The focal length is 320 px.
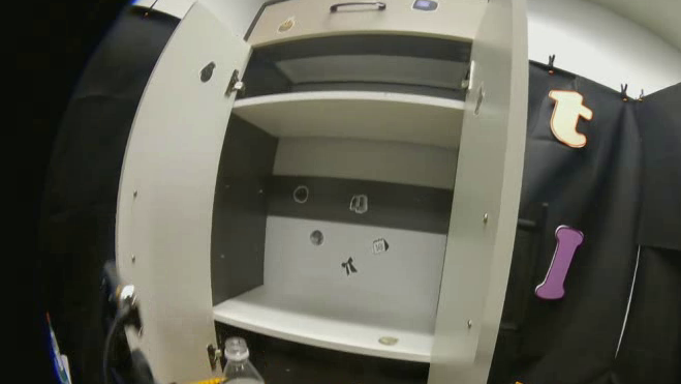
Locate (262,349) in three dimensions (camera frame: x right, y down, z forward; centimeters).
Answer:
(-22.6, 42.5, 69.2)

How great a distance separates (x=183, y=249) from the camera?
1.640 feet

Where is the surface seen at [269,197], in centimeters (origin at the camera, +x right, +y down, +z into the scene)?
(-18.6, 0.4, 79.9)

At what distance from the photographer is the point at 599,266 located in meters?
0.867

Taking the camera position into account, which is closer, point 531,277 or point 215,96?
point 215,96

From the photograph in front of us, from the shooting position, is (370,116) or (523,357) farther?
(523,357)

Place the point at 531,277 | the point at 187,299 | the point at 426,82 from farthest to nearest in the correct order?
1. the point at 531,277
2. the point at 426,82
3. the point at 187,299

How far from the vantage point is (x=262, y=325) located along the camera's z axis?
475mm

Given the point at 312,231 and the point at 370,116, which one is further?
the point at 312,231

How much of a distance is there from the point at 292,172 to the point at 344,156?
13.7 centimetres

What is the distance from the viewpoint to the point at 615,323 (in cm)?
78.2

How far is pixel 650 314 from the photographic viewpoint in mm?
632

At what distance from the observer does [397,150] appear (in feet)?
2.406

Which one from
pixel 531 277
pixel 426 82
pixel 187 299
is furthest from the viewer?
pixel 531 277

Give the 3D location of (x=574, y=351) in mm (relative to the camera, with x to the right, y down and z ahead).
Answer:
(903, 664, 812)

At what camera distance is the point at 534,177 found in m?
0.976

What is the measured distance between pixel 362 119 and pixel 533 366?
45.65 inches

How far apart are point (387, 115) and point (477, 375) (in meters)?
0.492

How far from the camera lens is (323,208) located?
760 mm

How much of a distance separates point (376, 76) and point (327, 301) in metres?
0.648

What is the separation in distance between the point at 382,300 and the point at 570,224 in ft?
2.608

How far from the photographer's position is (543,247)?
930 mm

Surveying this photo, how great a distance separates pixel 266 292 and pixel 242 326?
221mm
